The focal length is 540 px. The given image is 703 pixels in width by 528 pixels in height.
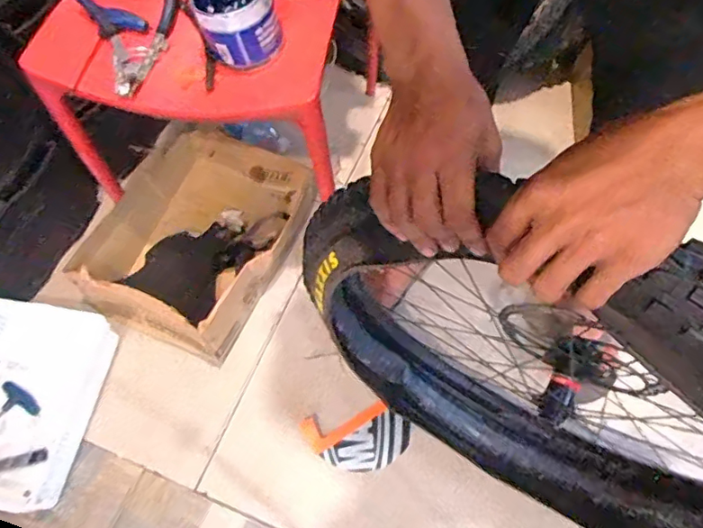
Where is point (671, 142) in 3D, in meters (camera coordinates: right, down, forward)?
(0.178, -0.067, 0.300)

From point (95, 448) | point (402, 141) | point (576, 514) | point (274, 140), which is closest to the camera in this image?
point (402, 141)

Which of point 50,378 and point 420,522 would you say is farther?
point 50,378

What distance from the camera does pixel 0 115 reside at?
2.918 ft

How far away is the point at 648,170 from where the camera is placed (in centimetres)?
30.3

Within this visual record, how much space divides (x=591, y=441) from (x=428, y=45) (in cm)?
67.2

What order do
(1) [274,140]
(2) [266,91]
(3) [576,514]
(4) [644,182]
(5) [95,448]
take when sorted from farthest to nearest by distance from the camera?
(1) [274,140], (5) [95,448], (3) [576,514], (2) [266,91], (4) [644,182]

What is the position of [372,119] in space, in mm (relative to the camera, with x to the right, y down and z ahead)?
(48, -335, 1255)

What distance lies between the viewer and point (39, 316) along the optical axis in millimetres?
1001

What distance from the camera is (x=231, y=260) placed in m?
1.063

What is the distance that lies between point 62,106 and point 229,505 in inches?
26.64

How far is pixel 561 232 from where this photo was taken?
31.9 centimetres

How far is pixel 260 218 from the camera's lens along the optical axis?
1135 millimetres

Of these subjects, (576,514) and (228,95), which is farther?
(576,514)

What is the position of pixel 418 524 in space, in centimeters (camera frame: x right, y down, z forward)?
(10.7, 41.7, 86.5)

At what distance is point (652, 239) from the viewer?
0.310 m

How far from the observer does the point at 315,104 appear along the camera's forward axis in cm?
70.9

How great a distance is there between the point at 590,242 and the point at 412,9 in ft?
0.680

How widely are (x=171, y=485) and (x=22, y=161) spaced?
62.0 cm

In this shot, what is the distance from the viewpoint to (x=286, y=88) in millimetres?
716

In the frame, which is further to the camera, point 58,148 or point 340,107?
point 340,107

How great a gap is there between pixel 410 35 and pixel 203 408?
782mm

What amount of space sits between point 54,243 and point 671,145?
110.6 centimetres
